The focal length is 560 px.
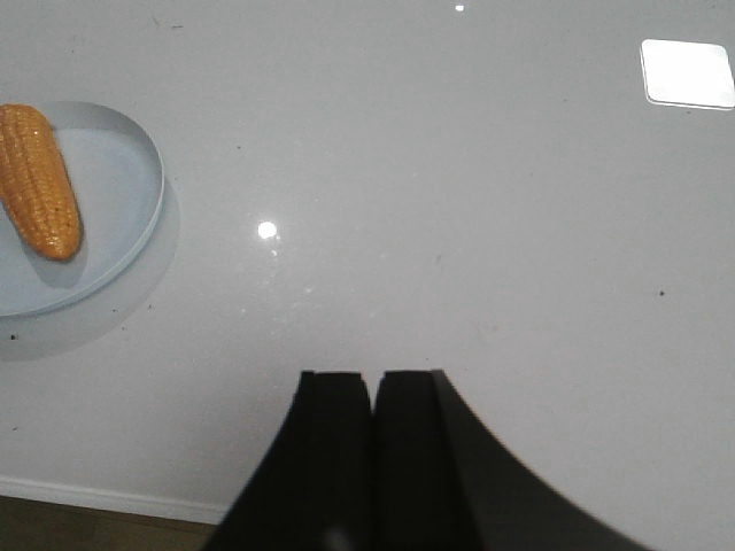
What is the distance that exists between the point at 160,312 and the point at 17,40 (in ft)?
1.049

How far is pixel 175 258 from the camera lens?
405 mm

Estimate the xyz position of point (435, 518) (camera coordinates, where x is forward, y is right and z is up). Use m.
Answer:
(0.075, 0.010, -0.034)

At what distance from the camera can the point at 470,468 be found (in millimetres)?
78

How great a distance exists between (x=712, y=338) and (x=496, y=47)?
0.298m

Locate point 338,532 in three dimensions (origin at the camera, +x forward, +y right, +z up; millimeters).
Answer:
(69, -3, -33)

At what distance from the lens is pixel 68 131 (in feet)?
1.514

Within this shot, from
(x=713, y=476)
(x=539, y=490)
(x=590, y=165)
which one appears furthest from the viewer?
(x=590, y=165)

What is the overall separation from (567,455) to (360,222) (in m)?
0.207

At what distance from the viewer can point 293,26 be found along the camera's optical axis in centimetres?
52.3

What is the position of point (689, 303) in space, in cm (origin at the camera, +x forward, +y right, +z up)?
(38.7, 22.1, -2.8)

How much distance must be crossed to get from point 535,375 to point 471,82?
0.855 feet

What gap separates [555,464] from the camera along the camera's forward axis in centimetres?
33.8

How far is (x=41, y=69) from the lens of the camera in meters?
0.497

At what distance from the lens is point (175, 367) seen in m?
0.366

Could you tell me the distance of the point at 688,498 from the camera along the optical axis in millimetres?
328

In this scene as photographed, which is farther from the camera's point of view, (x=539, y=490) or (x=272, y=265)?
(x=272, y=265)

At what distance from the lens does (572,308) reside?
0.386m

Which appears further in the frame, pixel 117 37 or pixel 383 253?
pixel 117 37

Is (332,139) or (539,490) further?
(332,139)

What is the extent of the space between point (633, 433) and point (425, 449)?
1.014 ft

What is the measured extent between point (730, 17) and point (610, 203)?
10.29 inches

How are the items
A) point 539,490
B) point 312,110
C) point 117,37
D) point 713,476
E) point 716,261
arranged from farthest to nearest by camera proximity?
point 117,37 → point 312,110 → point 716,261 → point 713,476 → point 539,490
